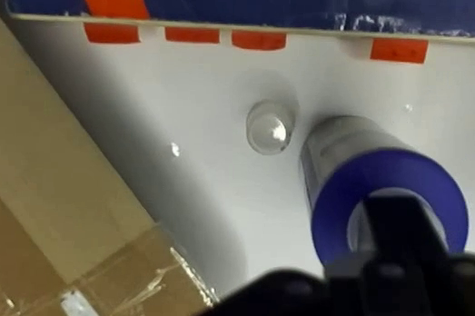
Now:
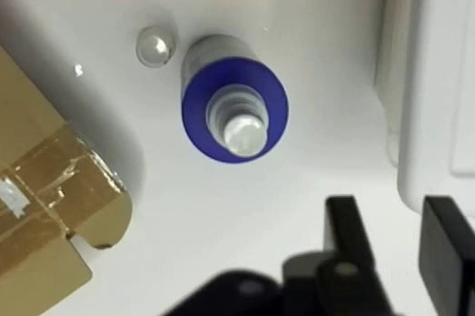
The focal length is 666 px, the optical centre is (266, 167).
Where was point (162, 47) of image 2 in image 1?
[279, 130]
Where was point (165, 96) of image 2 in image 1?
[280, 191]
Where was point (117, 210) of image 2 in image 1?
out of view
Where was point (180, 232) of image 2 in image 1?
out of view
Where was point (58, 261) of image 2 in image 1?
out of view
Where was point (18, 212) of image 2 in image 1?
out of view
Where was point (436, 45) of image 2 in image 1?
out of view
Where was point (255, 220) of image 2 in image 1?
out of view
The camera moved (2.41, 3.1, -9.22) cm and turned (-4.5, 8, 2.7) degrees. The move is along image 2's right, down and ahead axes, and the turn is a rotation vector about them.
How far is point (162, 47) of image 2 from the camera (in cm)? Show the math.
Match in image 1: (279, 130)
Lens distortion: small
Without the rotation = (279, 130) rotated by (4.5, -8, -2.7) degrees = (182, 78)
Parallax in y = 78 - 47 = 31 px
Pixels from centre = 78 - 167 = -89 px
Depth = (focal length · move down - pixels from centre · move ahead) / parallax = (666 · 3.1 - (-89) · (-9.22)) / 31 = (2064.6 - 820.58) / 31 = 1244.02 / 31 = 40.1 cm
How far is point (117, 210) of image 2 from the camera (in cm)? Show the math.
Match in image 1: out of view, so can't triangulate
Depth ≈ 40.8 cm
